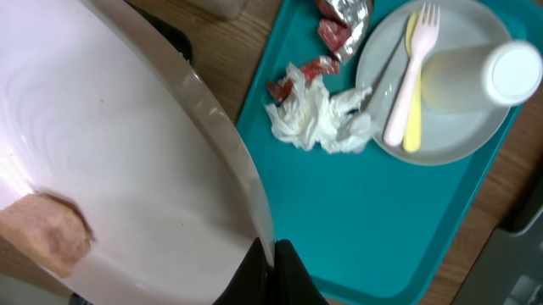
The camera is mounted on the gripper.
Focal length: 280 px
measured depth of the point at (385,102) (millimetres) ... 321
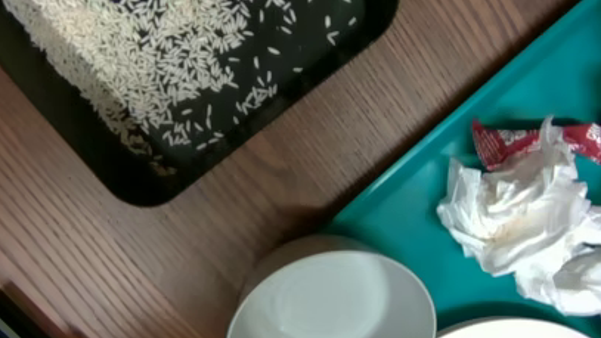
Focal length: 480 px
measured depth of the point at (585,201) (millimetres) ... 243
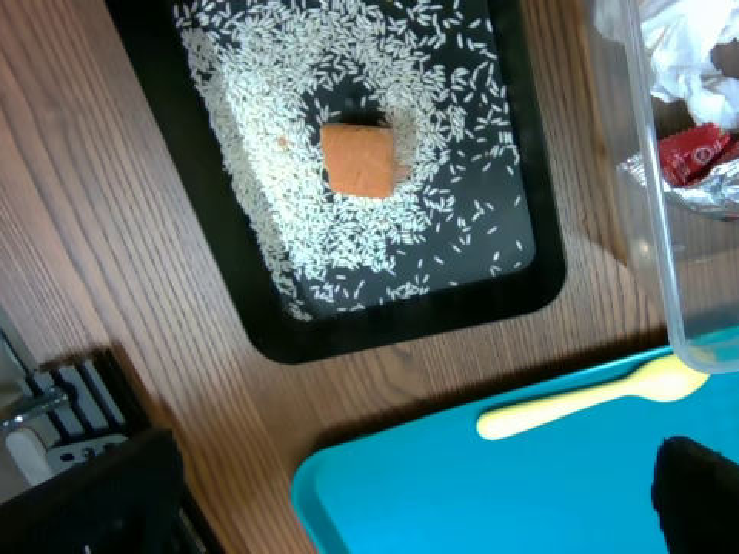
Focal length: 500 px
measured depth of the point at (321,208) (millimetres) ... 306
